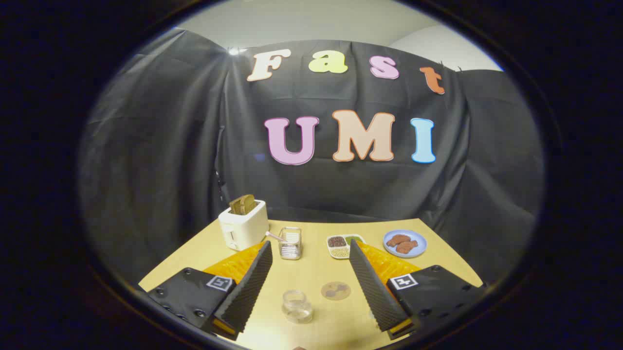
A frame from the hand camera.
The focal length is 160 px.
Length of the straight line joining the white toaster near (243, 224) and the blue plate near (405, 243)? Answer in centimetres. Roughly 59.4 cm.
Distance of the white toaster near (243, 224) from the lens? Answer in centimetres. Roughly 44.3 cm.
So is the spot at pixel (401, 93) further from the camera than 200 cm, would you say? No.
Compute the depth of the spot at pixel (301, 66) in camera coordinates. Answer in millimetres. Roughly 694 mm.
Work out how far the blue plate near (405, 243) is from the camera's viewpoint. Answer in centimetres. Roughly 51.4 cm.
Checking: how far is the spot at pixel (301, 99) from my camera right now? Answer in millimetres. Roughly 745 mm.
